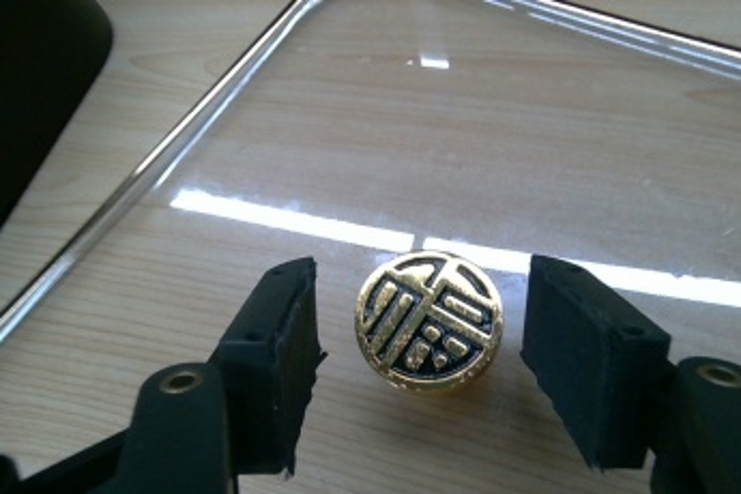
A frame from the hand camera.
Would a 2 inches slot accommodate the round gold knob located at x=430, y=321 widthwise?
Yep
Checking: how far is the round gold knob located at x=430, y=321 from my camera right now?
Maybe 4.0 inches.
